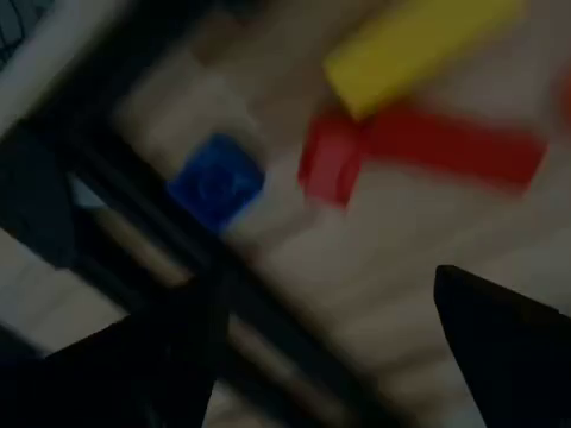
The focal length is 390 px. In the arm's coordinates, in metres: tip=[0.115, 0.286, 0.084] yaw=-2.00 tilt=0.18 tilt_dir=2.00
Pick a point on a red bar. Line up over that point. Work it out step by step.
Red bar: pixel (458, 145)
Where the gripper would land: (346, 198)
Error right in the picture ~ 0.045 m
Error up in the picture ~ 0.019 m
Picture right, in the arm's axes = (cos(yaw), sin(yaw)) = (cos(-2.00), sin(-2.00)) = (-0.416, -0.909)
Picture up, in the arm's axes = (-sin(yaw), cos(yaw)) = (0.909, -0.416)
Move = error right * picture right + error up * picture up = 0.045 * (-0.416, -0.909) + 0.019 * (0.909, -0.416) = (-0.001, -0.049) m
Goal = tip + move = (0.115, 0.286) + (-0.001, -0.049) = (0.114, 0.237) m
Distance to move = sqrt((-0.001)**2 + (-0.049)**2) = 0.049 m
Lined up already (within 0.02 m)? 0.049 >= 0.02, so no
